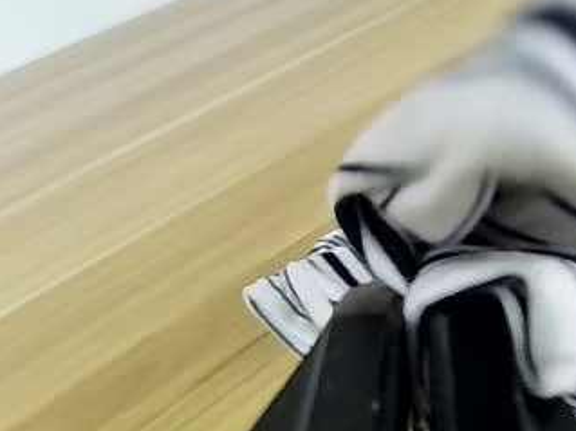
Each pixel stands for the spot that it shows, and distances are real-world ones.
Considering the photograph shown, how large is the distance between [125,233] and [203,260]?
0.062 meters

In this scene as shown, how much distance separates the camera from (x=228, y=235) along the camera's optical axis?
0.248m

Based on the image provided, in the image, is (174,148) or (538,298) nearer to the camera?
(538,298)

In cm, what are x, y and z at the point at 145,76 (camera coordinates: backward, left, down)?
(-51.9, 12.0, -12.1)

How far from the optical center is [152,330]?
214 mm

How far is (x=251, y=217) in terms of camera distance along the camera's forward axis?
25.3cm

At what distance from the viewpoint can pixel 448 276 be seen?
0.069 metres

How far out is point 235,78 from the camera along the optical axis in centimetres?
42.3

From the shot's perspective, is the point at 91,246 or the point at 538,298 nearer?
the point at 538,298

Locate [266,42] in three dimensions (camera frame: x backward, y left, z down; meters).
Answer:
(-0.477, 0.016, -0.146)

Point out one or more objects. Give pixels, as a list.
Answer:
- fabric (546, 206)

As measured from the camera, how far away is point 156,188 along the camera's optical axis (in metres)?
0.313

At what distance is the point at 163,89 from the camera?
0.466m

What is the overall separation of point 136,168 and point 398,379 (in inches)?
11.81

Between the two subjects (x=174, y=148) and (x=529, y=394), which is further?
(x=174, y=148)

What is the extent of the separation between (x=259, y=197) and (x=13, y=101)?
1.348 ft

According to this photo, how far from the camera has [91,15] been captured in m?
0.623

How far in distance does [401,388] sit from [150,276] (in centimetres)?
19.2
